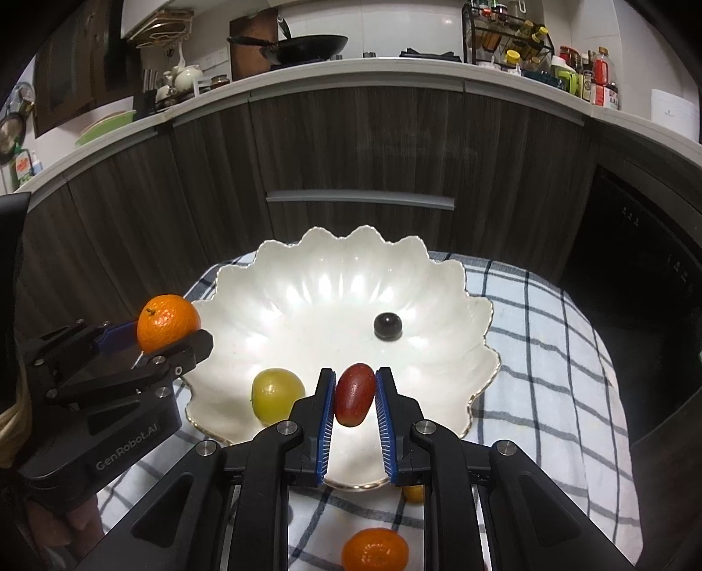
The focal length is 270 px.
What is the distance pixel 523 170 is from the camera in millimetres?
561

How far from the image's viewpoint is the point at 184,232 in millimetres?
899

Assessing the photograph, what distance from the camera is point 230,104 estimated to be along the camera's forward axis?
1.943 ft

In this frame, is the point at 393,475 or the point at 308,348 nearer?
the point at 393,475

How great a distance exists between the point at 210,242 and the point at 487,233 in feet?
3.398

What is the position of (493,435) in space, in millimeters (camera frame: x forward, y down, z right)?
(194, 117, 123)

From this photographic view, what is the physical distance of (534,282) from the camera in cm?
33.2

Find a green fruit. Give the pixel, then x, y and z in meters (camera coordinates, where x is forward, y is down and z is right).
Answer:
(277, 394), at (0.189, 0.069, -0.057)

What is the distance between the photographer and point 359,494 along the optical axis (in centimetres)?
17.1

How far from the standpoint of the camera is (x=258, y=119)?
62.3 cm

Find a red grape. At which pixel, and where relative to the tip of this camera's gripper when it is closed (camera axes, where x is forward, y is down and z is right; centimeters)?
(354, 394), offset (-2.6, 0.0, -0.1)

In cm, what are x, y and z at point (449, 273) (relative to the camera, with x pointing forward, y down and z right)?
(26.9, -3.0, 9.9)

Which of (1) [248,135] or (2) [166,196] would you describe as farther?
(2) [166,196]

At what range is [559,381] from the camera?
21.7 cm

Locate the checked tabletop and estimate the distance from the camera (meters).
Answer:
(549, 352), 0.246 meters

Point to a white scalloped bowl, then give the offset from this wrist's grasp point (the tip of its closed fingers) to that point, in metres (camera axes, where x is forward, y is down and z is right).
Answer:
(342,281), offset (0.198, -0.062, -0.015)

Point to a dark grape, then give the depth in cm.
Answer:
(387,326), 26.5 cm

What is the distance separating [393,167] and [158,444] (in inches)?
29.49

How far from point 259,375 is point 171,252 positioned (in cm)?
93.5

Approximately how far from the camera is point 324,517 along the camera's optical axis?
0.515ft

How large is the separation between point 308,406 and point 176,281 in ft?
3.520

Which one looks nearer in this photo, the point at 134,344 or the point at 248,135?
the point at 134,344
